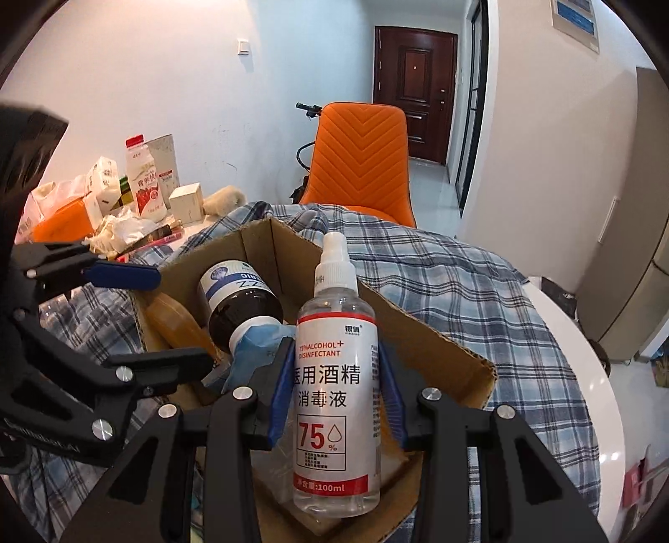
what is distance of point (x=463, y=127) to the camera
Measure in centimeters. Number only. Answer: 235
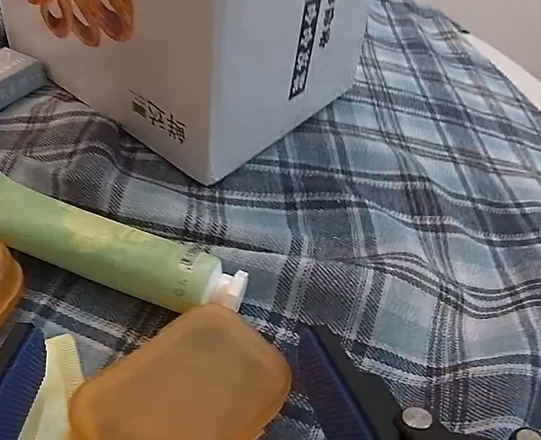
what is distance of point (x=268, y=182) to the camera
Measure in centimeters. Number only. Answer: 20
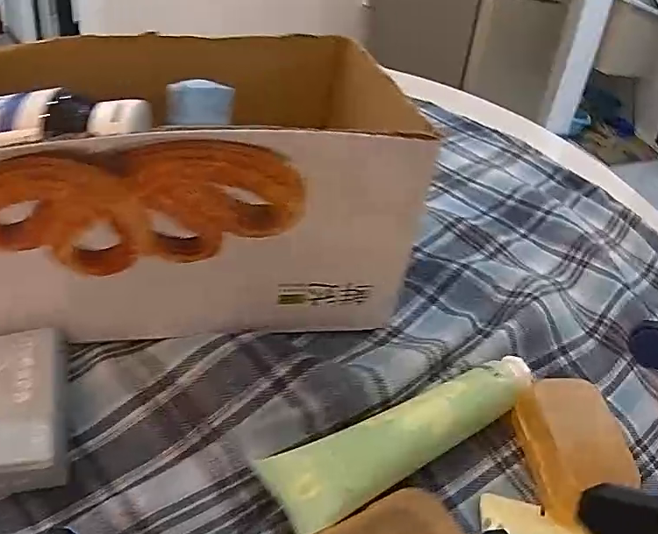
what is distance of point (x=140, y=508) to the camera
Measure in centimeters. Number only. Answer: 15
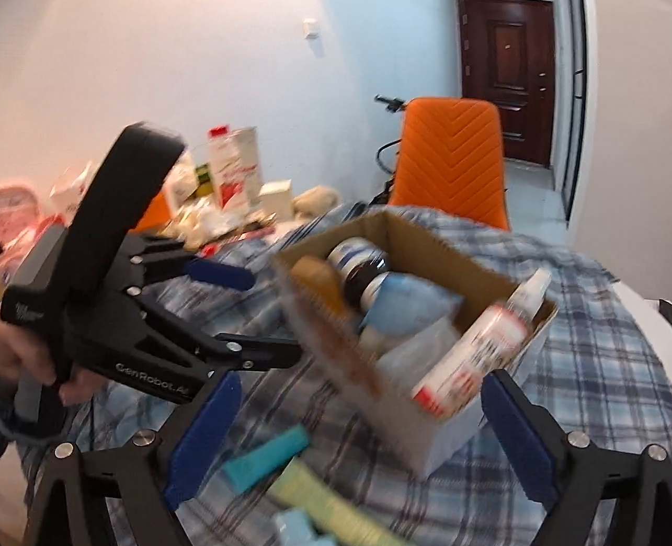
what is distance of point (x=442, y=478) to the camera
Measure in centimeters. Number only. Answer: 19
